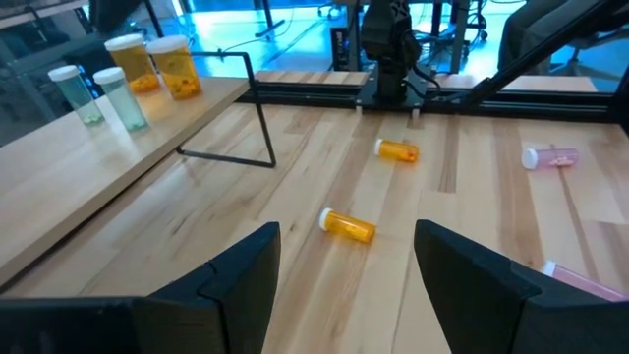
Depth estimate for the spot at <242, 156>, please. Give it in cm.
Depth: 55.2 centimeters.
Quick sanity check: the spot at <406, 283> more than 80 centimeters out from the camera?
No.
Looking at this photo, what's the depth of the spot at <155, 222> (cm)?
Around 44.5 centimeters.
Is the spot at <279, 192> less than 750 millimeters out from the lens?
Yes.
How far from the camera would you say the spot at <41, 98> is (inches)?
Roughly 104.3 inches.
